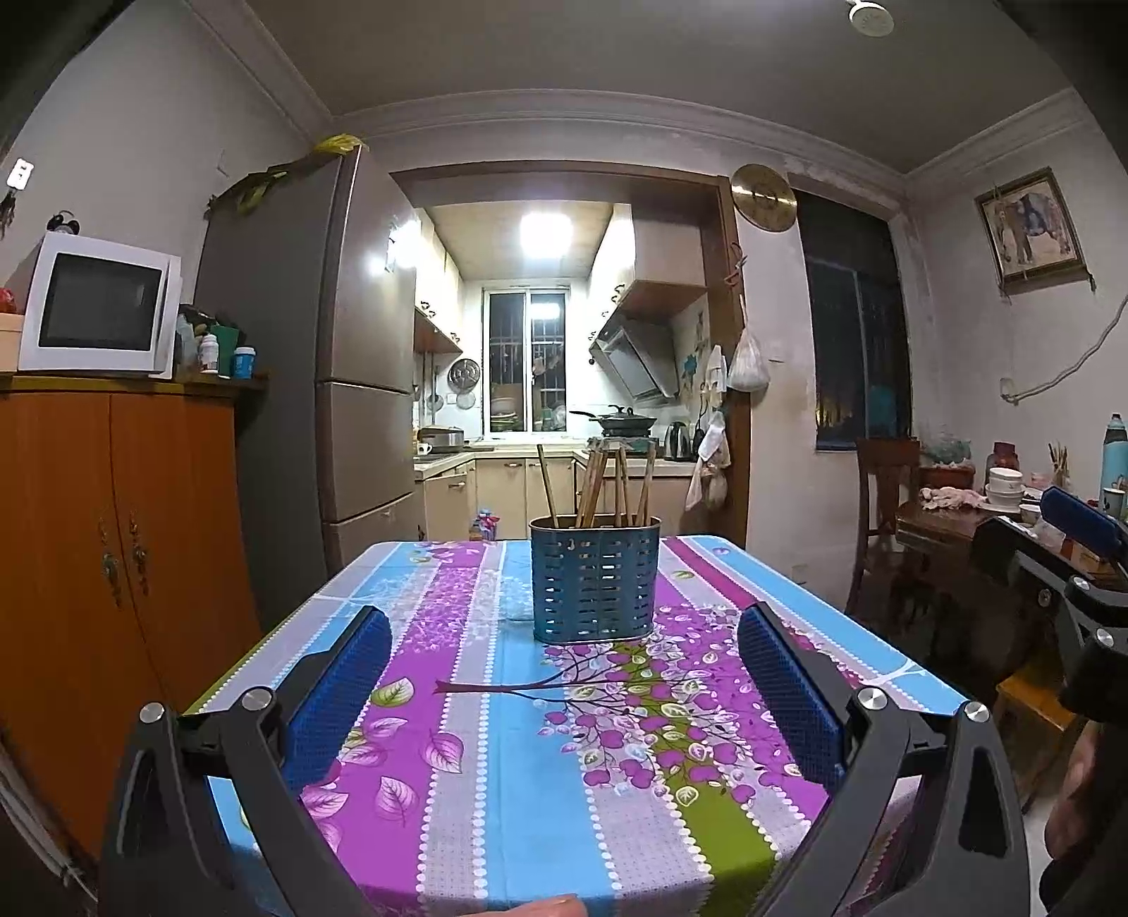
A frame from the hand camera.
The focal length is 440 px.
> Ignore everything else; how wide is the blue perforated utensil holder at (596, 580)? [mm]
140 mm.
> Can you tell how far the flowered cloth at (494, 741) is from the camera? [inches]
12.2 in.
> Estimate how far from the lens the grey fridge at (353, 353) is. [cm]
101.4 cm.
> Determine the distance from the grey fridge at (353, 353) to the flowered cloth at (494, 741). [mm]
1018 mm.
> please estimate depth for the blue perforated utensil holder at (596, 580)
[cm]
47.4 cm.
